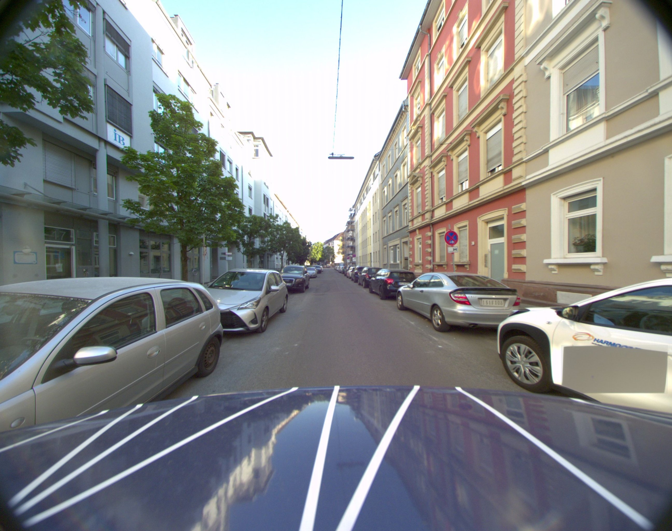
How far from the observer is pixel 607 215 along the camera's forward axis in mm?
5711

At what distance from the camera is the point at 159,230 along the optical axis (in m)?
9.13

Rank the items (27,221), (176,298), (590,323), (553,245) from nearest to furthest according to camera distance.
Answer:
(590,323)
(176,298)
(553,245)
(27,221)

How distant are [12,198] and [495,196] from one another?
15.6 m

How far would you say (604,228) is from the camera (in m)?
5.79

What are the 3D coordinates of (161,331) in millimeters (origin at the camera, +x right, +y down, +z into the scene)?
(-1985, 712, 2668)

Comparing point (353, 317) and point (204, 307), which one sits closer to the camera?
point (204, 307)

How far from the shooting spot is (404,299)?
7.58 m

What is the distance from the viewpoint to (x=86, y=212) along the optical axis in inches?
335

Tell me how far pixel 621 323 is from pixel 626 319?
0.20 ft

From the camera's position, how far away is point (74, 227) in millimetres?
9346

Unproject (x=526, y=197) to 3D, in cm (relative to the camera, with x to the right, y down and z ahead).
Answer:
(646, -239, 806)

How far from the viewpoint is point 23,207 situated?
6.80 metres

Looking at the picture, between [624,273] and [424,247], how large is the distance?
11.0m

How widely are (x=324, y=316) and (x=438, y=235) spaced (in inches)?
403

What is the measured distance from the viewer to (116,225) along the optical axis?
32.3ft

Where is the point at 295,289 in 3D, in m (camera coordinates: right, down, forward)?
(-2.40, 1.21, 13.59)

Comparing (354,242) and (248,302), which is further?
(354,242)

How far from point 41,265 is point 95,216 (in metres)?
2.43

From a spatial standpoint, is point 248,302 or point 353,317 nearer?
point 248,302

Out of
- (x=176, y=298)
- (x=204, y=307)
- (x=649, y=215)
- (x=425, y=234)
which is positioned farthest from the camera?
(x=425, y=234)

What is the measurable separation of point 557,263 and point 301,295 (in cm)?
1133

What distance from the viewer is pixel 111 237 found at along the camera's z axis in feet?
35.9
